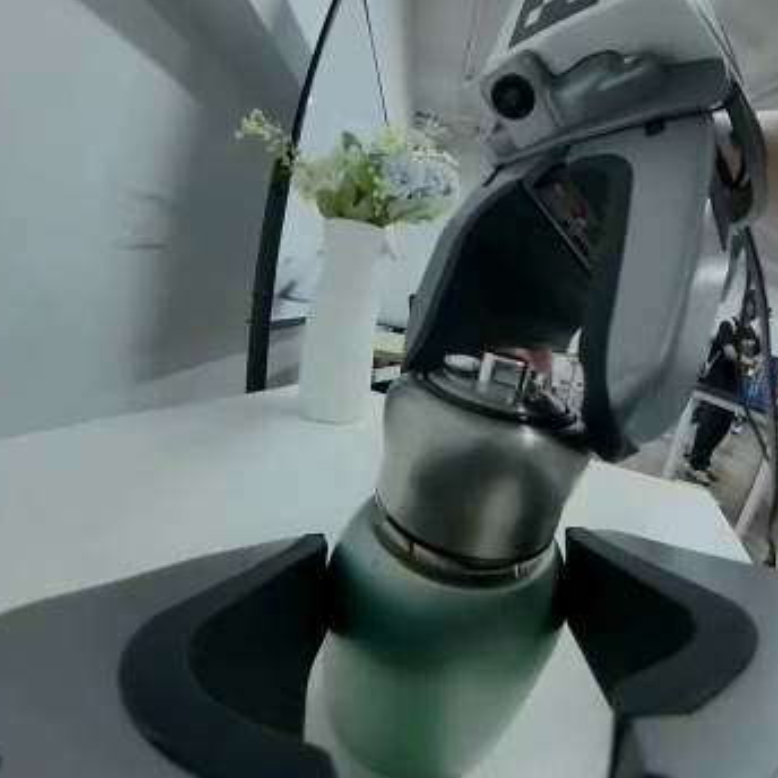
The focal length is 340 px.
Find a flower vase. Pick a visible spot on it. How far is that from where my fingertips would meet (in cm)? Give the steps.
Where the fingertips would meet: pixel (465, 520), depth ≈ 11.0 cm
Flower vase: pixel (340, 331), depth ≈ 39.6 cm
Ahead = object depth - fingertip depth = 39.6 - 11.0 = 28.6 cm
Right of the fingertips ≈ -12.9 cm
Down from the fingertips ≈ -9.2 cm
Distance = sqrt(ahead^2 + right^2 + down^2) = sqrt(28.6^2 + (-12.9)^2 + (-9.2)^2) = 32.7 cm
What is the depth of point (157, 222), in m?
0.610
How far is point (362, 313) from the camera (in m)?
0.407
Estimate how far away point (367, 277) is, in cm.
39.7
